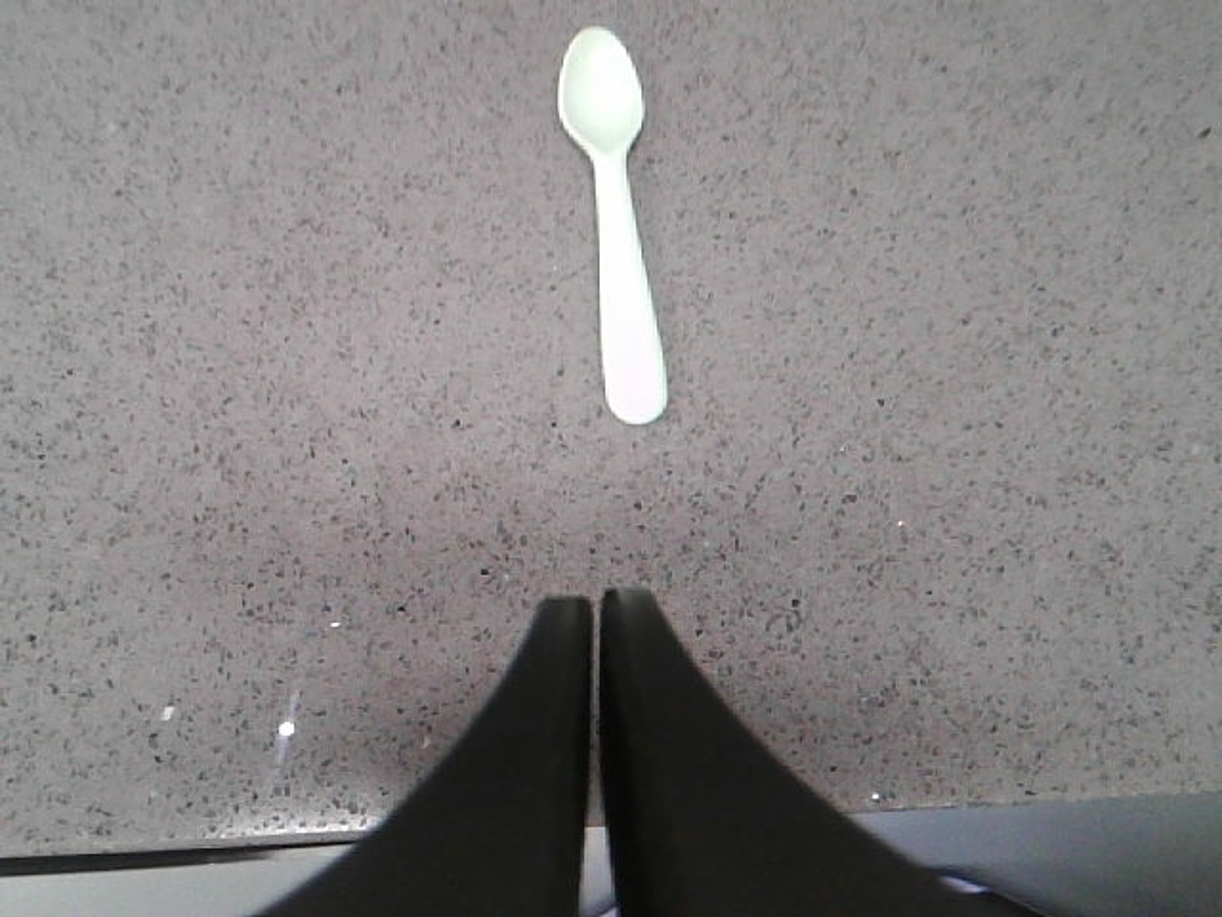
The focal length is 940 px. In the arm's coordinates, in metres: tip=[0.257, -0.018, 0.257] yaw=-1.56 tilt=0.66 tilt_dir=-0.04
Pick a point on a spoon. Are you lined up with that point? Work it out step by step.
Spoon: at (600, 104)
Going straight down, the gripper lands at: (552, 672)
Error right in the picture ≈ 0.014 m
Error up in the picture ≈ 0.206 m
Picture right, in the arm's axes = (cos(yaw), sin(yaw)) = (cos(-1.56), sin(-1.56)) = (0.011, -1.000)
Picture up, in the arm's axes = (-sin(yaw), cos(yaw)) = (1.000, 0.011)
Move = error right × picture right + error up × picture up = 0.014 × (0.011, -1.000) + 0.206 × (1.000, 0.011) = (0.206, -0.012) m
New position = tip + move = (0.257, -0.018) + (0.206, -0.012) = (0.463, -0.030) m
Distance to move = √(0.206² + (-0.012)²) = 0.206 m
Lined up (within 0.02 m)? 0.206 ≥ 0.02, so no
